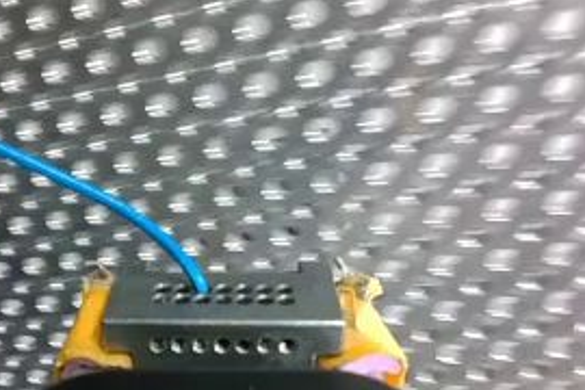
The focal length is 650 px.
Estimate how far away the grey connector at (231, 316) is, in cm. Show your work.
Actual span ≈ 4.1 cm
Endpoints: (102, 316), (343, 316)
Span in the image = 343 - 102 = 241 px
Distance from the camera = focal length * actual span / span in the image = 650 * 4.1 / 241 = 11.1 cm
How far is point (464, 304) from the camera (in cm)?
26.1
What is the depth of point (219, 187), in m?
0.264
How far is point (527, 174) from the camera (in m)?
0.235
